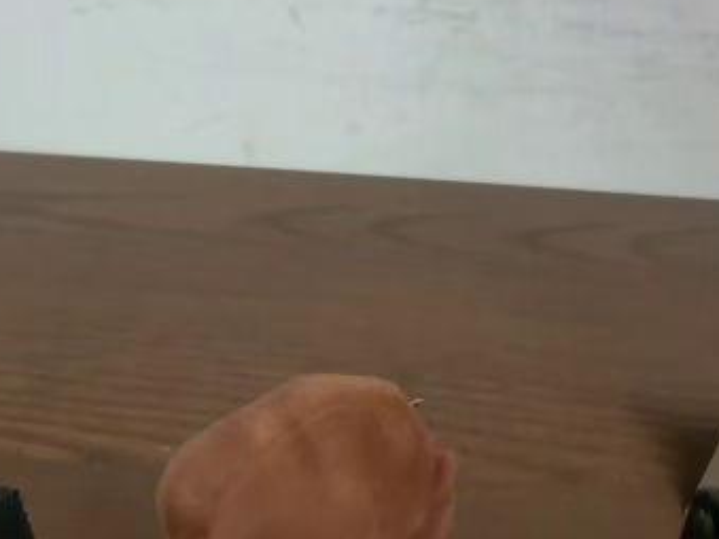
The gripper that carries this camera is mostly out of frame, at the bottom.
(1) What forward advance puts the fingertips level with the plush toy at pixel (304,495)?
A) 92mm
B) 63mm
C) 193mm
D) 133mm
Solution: A) 92mm
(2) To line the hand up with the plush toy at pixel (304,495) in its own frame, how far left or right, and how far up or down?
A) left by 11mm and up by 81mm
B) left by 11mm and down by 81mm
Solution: B) left by 11mm and down by 81mm
